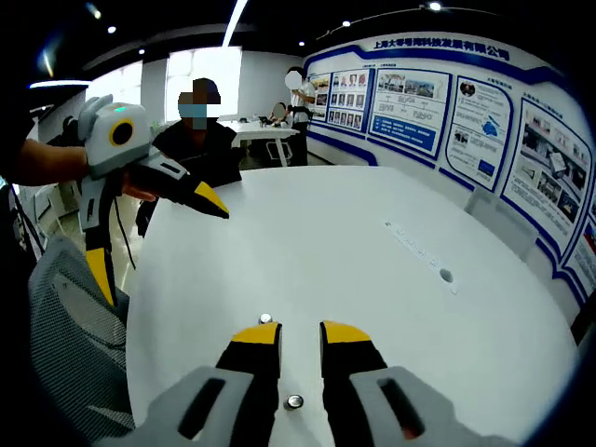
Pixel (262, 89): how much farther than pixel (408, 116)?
Around 5.8 ft, I think.
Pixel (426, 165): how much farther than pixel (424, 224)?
Around 4.3 ft, I think.
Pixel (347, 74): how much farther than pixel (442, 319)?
Around 7.4 ft, I think.
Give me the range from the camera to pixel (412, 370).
0.6 ft from the camera.
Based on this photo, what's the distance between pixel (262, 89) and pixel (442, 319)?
Roughly 16.2 ft in a straight line.
